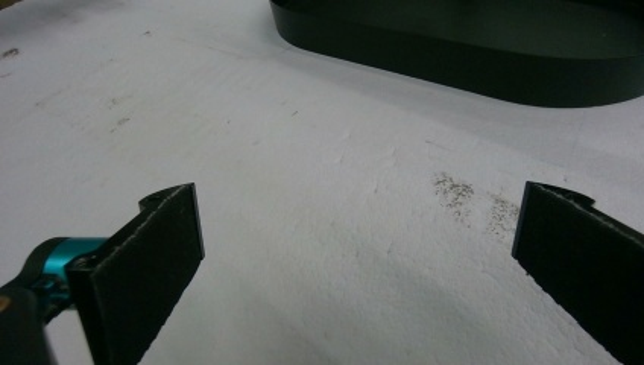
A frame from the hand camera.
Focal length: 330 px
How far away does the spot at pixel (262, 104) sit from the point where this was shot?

From the lens, the spot at pixel (262, 104) is about 221 millimeters away.

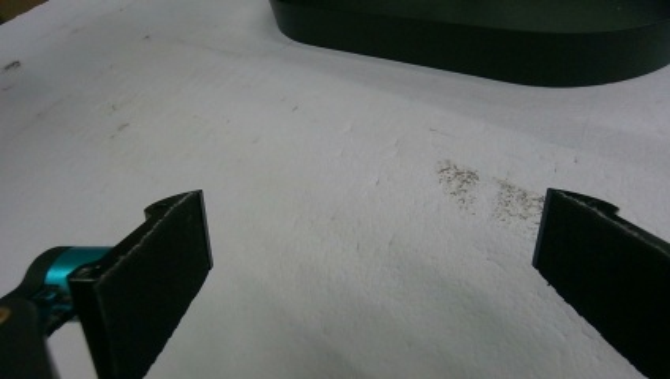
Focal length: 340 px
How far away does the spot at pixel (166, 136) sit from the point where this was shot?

From the lens, the spot at pixel (166, 136) is about 220 millimeters away.

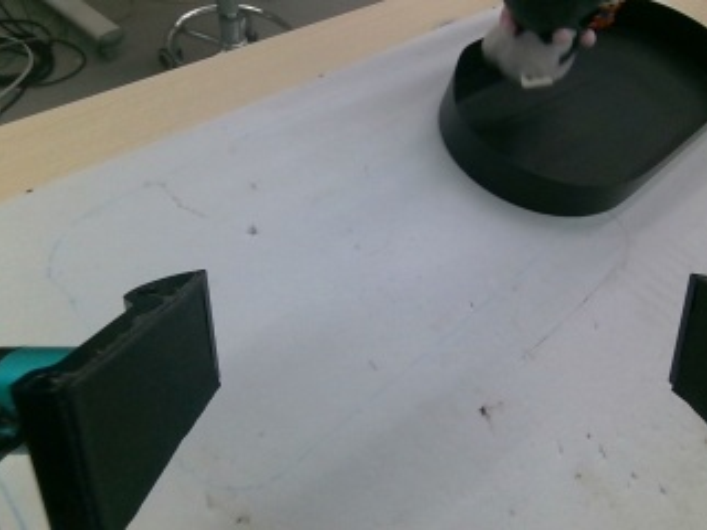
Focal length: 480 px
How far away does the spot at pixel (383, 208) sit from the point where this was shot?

From the lens, the spot at pixel (383, 208) is about 290 millimeters away.

